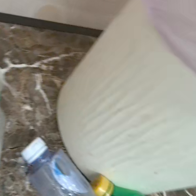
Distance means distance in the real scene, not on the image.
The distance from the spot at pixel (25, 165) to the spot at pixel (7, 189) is 4.1 cm.
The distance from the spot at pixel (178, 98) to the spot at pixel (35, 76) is 23.9 cm.
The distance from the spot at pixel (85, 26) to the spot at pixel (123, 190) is 35.3 cm.
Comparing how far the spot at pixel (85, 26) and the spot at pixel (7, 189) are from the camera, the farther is the spot at pixel (85, 26).
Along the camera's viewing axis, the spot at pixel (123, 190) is 38.6 cm out.
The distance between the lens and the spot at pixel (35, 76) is 43.6 cm.
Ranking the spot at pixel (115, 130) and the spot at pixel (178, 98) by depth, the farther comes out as the spot at pixel (115, 130).
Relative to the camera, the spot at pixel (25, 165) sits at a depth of 35.5 cm.
